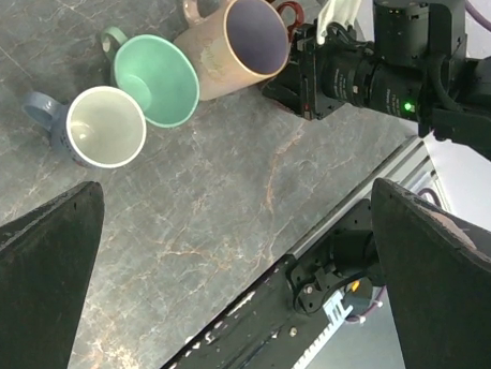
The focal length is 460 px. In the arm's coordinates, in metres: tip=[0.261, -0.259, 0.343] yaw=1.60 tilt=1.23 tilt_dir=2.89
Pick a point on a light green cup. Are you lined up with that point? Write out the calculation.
Light green cup: pixel (152, 70)
Spot straight below the gripper: (9, 226)
Error right in the picture ≈ 0.119 m
Error up in the picture ≈ 0.166 m
Picture right, in the arm's axes = (cos(yaw), sin(yaw)) = (cos(1.60), sin(1.60)) = (-0.029, 1.000)
Picture up, in the arm's axes = (-sin(yaw), cos(yaw)) = (-1.000, -0.029)
Move = error right · picture right + error up · picture up = 0.119 · (-0.029, 1.000) + 0.166 · (-1.000, -0.029) = (-0.169, 0.114) m
Target = tip + move = (0.261, -0.259) + (-0.169, 0.114) = (0.092, -0.145) m
Length of the move = √((-0.169)² + 0.114²) = 0.204 m
Lined up (within 0.02 m)? 0.204 ≥ 0.02, so no
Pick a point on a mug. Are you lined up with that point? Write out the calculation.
Mug: pixel (254, 48)
Spot straight below the gripper: (9, 226)
Error right in the picture ≈ 0.215 m
Error up in the picture ≈ 0.197 m
Picture right, in the arm's axes = (cos(yaw), sin(yaw)) = (cos(1.60), sin(1.60)) = (-0.029, 1.000)
Picture up, in the arm's axes = (-sin(yaw), cos(yaw)) = (-1.000, -0.029)
Move = error right · picture right + error up · picture up = 0.215 · (-0.029, 1.000) + 0.197 · (-1.000, -0.029) = (-0.203, 0.209) m
Target = tip + move = (0.261, -0.259) + (-0.203, 0.209) = (0.058, -0.050) m
Length of the move = √((-0.203)² + 0.209²) = 0.291 m
Lined up (within 0.02 m)? 0.291 ≥ 0.02, so no
